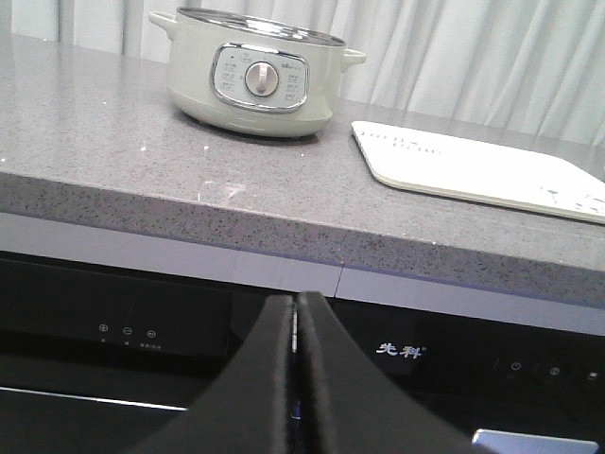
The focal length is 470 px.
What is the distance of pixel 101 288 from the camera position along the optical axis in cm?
45.4

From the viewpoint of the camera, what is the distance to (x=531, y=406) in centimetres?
55.9

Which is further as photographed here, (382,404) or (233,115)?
(233,115)

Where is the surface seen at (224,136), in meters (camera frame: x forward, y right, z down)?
(0.599, -0.086, -0.090)

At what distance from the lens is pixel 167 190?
0.419 metres

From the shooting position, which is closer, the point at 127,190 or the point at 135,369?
the point at 127,190

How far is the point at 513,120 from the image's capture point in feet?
3.486

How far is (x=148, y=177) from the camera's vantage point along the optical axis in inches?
17.20

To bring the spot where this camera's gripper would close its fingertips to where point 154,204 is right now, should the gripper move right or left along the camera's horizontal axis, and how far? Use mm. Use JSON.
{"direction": "left", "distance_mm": 119}

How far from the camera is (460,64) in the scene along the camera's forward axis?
1023 millimetres

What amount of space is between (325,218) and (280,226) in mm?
47

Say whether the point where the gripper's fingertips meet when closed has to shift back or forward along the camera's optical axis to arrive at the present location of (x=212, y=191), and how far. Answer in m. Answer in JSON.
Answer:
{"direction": "forward", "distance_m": 0.316}

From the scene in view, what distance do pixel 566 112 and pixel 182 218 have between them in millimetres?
986

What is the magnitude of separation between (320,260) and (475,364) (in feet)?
0.760

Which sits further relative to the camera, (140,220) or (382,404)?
(140,220)

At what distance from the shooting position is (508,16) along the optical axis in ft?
3.247

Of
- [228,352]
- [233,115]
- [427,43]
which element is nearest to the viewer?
[228,352]

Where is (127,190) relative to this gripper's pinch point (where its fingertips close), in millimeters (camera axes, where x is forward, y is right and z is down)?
(284, -142, -44)

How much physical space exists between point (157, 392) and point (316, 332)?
454 millimetres

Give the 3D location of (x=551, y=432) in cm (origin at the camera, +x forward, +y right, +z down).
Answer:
(57.9, 32.1, 27.9)

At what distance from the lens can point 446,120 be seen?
1034mm

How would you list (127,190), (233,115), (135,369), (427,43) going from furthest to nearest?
(427,43) → (233,115) → (135,369) → (127,190)

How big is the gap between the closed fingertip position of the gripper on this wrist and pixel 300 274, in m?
0.339

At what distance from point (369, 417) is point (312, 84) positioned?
0.544 metres

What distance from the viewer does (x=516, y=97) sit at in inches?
41.28

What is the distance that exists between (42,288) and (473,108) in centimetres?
94.1

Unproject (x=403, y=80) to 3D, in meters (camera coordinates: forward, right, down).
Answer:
(1.052, 0.251, -0.283)
